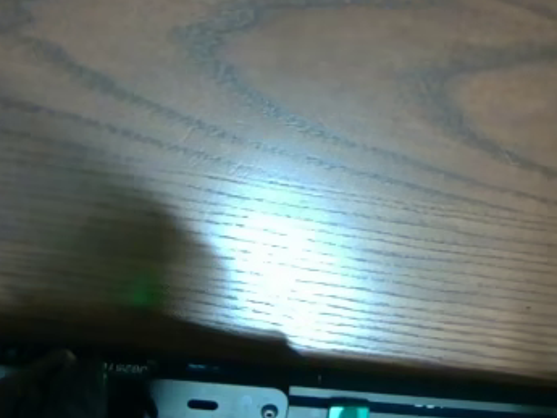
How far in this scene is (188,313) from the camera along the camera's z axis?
0.299 metres

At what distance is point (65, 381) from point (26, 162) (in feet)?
0.663

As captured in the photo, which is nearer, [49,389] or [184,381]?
[49,389]

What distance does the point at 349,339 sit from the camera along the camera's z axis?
0.301m

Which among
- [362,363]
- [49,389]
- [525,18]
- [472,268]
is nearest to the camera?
[49,389]

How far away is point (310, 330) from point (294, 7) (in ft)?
0.566

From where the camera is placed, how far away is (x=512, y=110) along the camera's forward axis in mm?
252

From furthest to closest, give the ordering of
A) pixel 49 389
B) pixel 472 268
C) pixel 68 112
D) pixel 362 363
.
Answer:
pixel 362 363
pixel 472 268
pixel 68 112
pixel 49 389

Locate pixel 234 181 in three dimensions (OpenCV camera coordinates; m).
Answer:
(-0.021, -0.014, 0.271)

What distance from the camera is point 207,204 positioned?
276mm

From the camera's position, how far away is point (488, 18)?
0.238 metres

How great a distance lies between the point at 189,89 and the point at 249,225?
0.244 feet

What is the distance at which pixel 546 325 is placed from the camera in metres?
0.294

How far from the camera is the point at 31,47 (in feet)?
0.830

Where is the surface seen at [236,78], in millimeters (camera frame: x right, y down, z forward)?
(-19, -62, 254)

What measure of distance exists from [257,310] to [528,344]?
0.162 metres

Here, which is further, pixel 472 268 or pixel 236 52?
pixel 472 268

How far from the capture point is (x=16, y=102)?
26.2 centimetres

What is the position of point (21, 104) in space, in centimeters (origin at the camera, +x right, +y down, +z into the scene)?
(-12.0, -5.0, 26.2)

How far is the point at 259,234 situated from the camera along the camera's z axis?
11.05 inches

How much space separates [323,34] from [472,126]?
0.287 ft

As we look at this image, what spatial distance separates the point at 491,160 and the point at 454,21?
7.3 cm

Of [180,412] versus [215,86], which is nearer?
[215,86]
